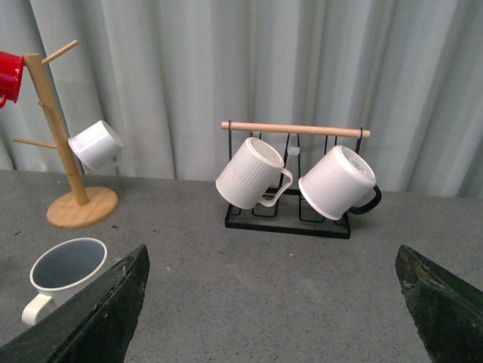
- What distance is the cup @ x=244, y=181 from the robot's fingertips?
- 0.380 m
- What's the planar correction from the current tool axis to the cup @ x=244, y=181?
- left: 0.006 m, down: 0.166 m
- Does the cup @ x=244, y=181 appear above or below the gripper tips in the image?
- above
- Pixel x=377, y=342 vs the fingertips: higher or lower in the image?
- lower
